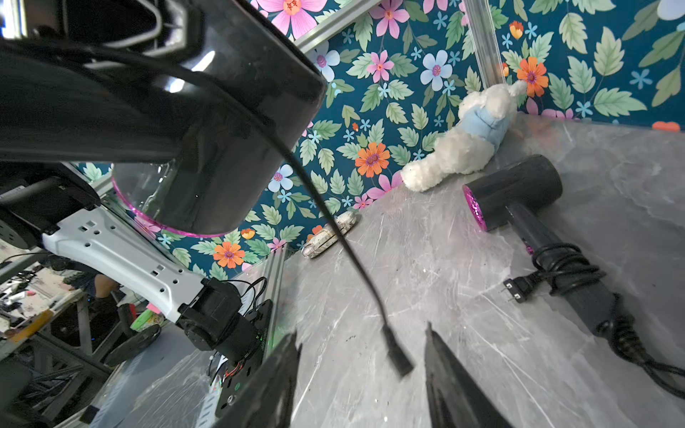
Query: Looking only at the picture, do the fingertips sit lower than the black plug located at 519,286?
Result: Yes.
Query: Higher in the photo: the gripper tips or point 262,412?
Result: The gripper tips.
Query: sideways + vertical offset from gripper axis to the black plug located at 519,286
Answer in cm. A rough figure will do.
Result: Right by 19 centimetres / down by 11 centimetres.
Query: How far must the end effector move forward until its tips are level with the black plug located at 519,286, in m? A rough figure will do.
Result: About 0.15 metres.
